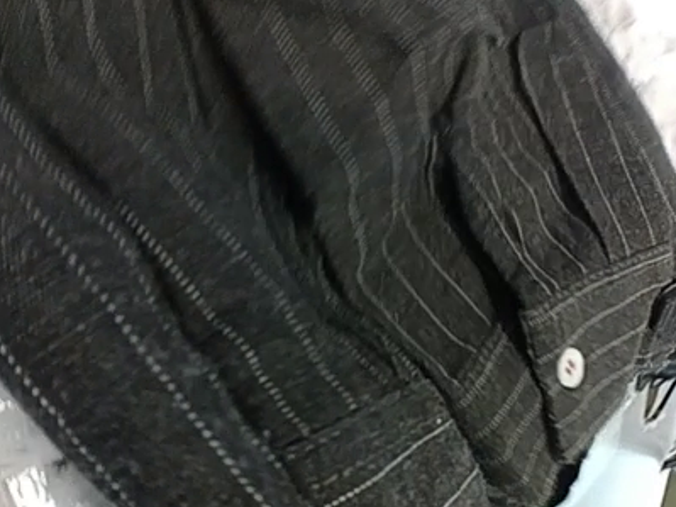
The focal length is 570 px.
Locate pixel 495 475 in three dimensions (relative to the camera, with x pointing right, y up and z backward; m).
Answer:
(0.042, -0.059, -0.141)

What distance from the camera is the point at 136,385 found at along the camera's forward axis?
8.6cm

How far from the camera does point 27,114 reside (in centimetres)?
9.4

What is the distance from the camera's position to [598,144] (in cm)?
17.6

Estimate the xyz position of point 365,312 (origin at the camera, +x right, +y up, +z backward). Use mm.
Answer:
(7, -15, -141)

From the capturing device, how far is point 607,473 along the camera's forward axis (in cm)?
41.7

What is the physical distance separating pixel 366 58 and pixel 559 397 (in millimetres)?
108

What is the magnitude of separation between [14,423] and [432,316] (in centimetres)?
10.5

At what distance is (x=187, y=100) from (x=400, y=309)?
7.3 cm

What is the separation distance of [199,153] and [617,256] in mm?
128

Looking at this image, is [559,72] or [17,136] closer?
[17,136]

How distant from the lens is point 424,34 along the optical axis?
16.2cm

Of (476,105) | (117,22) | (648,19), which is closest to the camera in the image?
(117,22)

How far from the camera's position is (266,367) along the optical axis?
0.354 feet

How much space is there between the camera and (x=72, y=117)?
99 millimetres

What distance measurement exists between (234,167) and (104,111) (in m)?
0.033

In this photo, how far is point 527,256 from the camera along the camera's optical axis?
0.521 ft

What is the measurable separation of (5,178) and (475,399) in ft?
0.389

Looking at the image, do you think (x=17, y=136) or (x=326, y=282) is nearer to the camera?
(x=17, y=136)

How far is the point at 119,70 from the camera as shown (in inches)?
4.24

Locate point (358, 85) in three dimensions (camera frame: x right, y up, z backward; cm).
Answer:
(0.5, 4.3, -14.3)

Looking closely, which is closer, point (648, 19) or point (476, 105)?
point (476, 105)

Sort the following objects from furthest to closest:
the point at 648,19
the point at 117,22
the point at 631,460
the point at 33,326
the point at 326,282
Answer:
the point at 631,460, the point at 648,19, the point at 326,282, the point at 117,22, the point at 33,326
